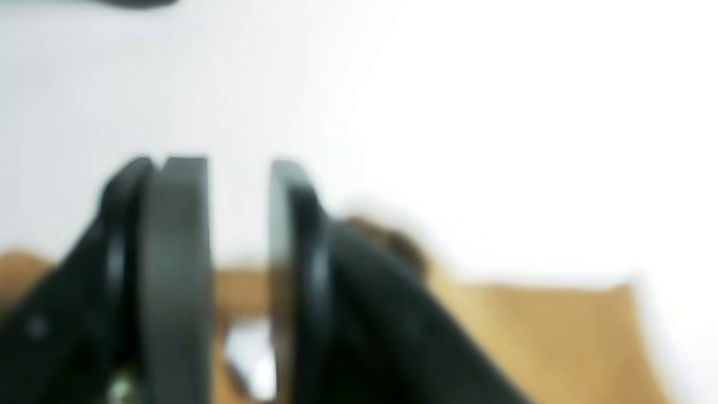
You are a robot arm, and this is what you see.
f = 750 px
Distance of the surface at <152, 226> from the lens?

Approximately 9.2cm

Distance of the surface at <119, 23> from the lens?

Approximately 20.4cm

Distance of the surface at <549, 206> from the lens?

Approximately 21.3cm

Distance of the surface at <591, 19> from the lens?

Approximately 22.0cm

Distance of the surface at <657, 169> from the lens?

Approximately 21.7cm

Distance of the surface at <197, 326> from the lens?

Approximately 9.0cm

